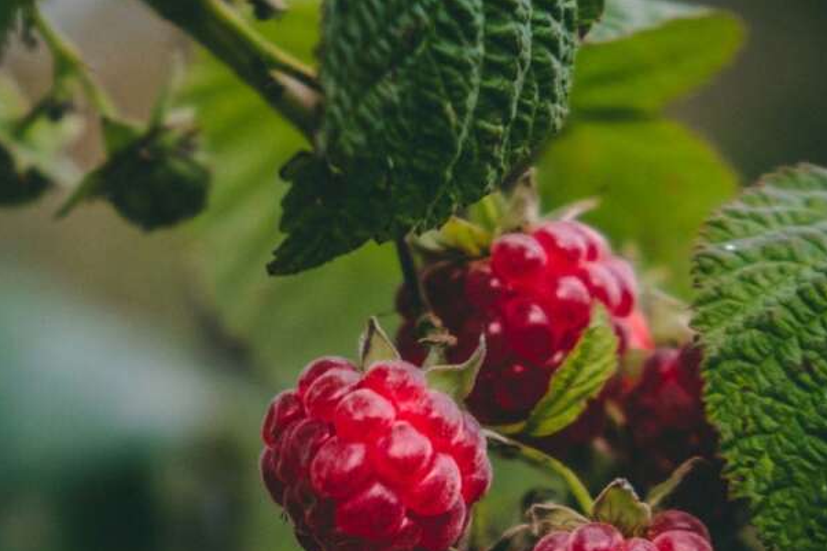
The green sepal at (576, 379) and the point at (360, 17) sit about 3.1 centimeters from each other.
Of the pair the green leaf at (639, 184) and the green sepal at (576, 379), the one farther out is the green leaf.
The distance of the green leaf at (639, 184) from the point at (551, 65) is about 6.7 centimeters.
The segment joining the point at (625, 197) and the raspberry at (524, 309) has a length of 6.1 centimeters.
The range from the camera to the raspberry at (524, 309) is 13.7 centimeters.
